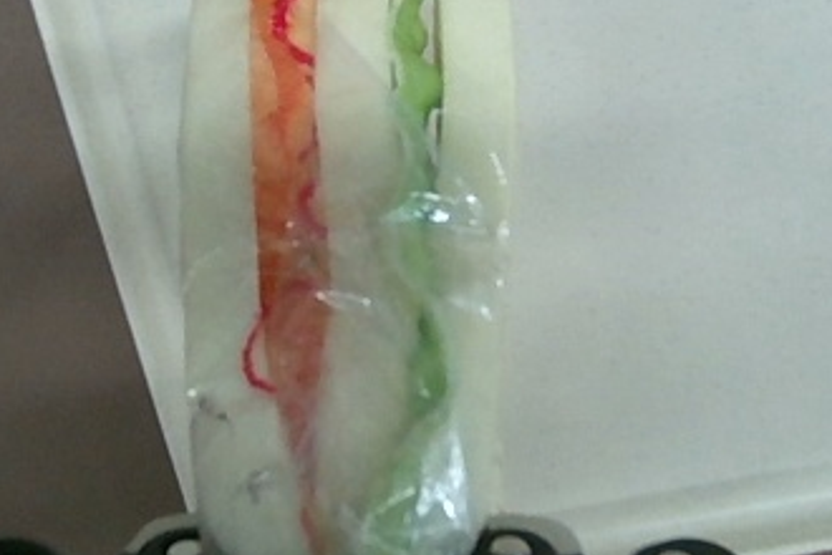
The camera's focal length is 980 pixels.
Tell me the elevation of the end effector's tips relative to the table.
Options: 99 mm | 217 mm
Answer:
99 mm
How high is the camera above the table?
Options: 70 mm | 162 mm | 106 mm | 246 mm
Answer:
246 mm
